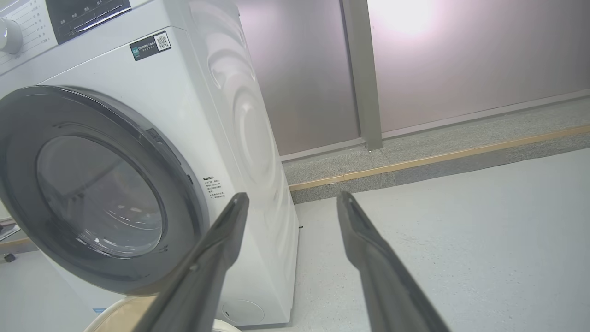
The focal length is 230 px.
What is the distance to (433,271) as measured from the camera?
64.4cm

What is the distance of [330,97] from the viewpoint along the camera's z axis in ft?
4.11

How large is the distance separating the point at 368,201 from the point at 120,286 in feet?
3.00

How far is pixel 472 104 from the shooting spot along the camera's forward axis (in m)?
1.23

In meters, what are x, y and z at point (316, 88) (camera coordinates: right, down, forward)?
(0.128, -0.416, 1.234)

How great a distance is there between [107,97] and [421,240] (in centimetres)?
91.8

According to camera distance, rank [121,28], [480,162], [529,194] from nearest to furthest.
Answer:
[121,28]
[529,194]
[480,162]

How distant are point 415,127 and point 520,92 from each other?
1.910ft

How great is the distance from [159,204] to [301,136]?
98.4 centimetres

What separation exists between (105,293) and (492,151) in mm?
1522

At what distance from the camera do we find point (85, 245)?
20.05 inches

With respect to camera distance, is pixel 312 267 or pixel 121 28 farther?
pixel 312 267

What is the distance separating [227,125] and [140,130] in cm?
14.6

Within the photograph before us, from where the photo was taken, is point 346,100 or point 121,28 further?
point 346,100

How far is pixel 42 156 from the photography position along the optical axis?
1.461ft

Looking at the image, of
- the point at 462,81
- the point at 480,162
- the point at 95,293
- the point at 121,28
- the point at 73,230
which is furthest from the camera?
the point at 462,81

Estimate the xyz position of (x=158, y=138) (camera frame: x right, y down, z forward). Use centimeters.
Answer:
(-22.9, -4.5, 38.4)

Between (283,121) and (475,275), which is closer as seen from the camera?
(475,275)

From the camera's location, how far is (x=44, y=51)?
0.37 m

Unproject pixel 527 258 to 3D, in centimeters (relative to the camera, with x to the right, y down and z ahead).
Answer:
(64.7, 25.9, 59.7)

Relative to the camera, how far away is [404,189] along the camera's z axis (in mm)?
1051

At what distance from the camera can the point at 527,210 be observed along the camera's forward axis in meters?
0.75

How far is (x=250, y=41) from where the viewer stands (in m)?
1.14
